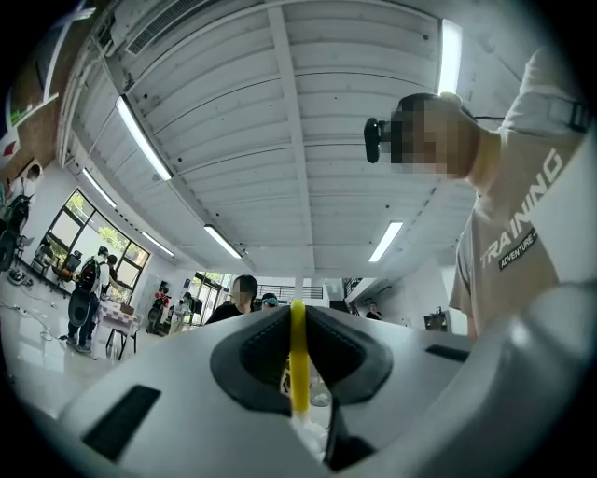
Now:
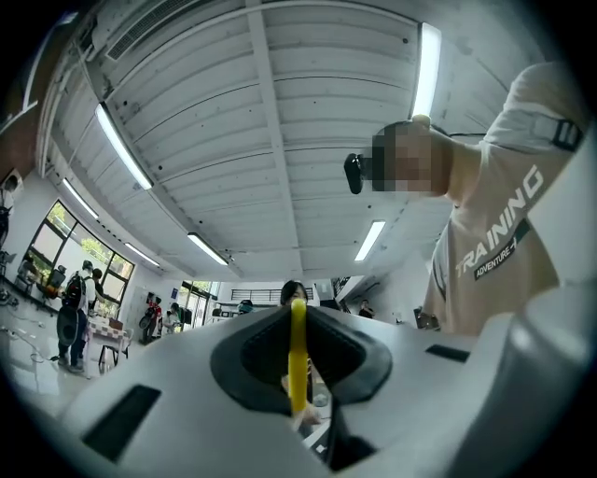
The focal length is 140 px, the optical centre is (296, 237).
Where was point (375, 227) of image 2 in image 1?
[392, 228]
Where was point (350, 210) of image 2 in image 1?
[367, 209]
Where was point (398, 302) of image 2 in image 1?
[409, 308]
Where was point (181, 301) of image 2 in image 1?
[193, 291]
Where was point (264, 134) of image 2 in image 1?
[284, 129]
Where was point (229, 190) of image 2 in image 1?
[246, 184]
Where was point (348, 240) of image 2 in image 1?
[363, 240]
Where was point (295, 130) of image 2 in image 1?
[315, 125]
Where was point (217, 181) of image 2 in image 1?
[236, 175]
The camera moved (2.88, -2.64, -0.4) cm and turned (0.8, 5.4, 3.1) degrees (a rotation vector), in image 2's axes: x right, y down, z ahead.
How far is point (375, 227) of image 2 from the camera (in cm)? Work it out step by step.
Match in image 1: (392, 228)
Lens distortion: too large to triangulate
Estimated depth ≈ 189.1 cm
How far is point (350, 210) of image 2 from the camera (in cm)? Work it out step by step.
Match in image 1: (367, 209)
Lens distortion: small
With the camera's turn undone = (367, 209) rotated by (-0.8, -5.4, -3.1) degrees = (349, 209)
Shift in x = 349 − 350 = -1 px, too small to triangulate
Estimated depth ≈ 221.3 cm
